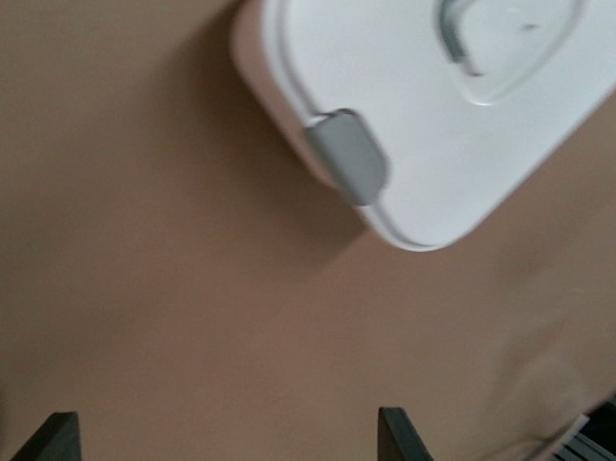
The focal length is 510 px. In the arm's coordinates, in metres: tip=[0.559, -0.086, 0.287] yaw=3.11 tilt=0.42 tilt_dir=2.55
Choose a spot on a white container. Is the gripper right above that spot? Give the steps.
White container: pixel (423, 49)
Going straight down, the gripper lands at: (129, 206)
Gap right in the image ~ 0.178 m
Gap up in the image ~ 0.119 m
Image right, in the arm's axes = (cos(yaw), sin(yaw)) = (cos(3.11), sin(3.11)) = (-1.000, 0.032)
Image up, in the arm's axes = (-sin(yaw), cos(yaw)) = (-0.032, -1.000)
Move = gap right * image right + gap up * image up = 0.178 * (-1.000, 0.032) + 0.119 * (-0.032, -1.000) = (-0.182, -0.113) m
New position = tip + move = (0.559, -0.086) + (-0.182, -0.113) = (0.377, -0.199) m
Length of the move = sqrt((-0.182)**2 + (-0.113)**2) = 0.214 m
Lined up (within 0.02 m)? 0.214 >= 0.02, so no
